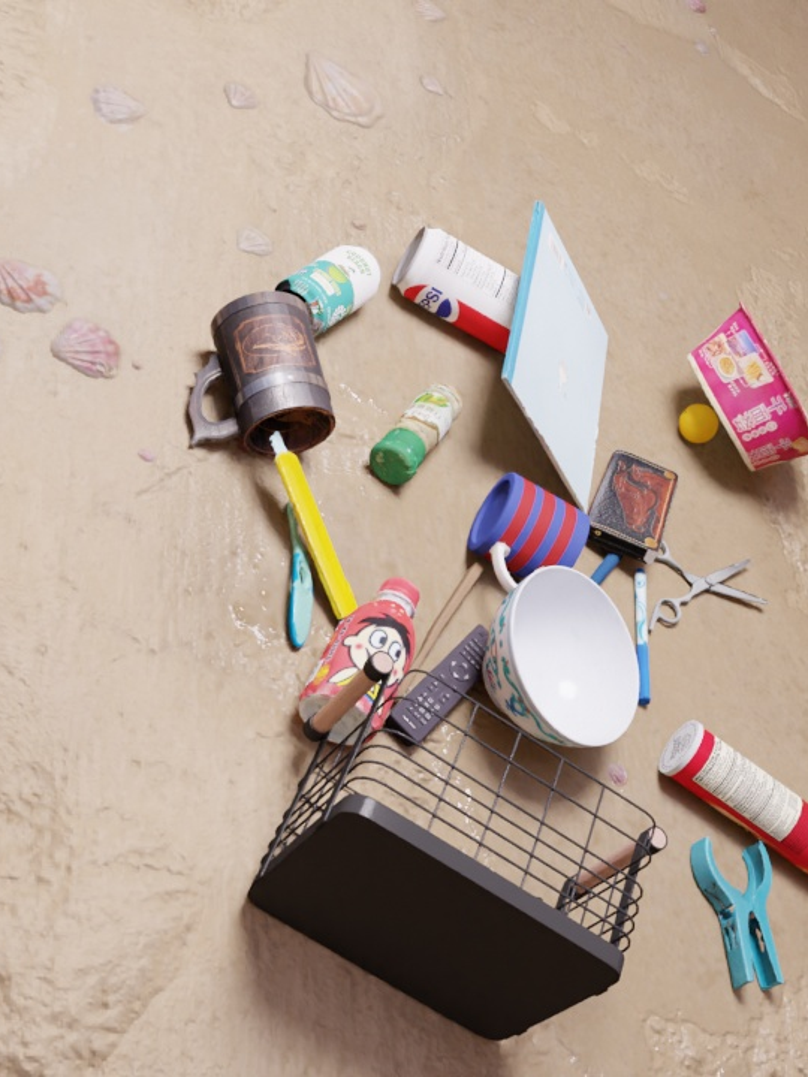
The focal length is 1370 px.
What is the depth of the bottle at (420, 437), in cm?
117.7
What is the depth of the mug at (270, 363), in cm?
109.1
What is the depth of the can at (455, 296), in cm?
129.2
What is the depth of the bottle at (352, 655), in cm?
101.5
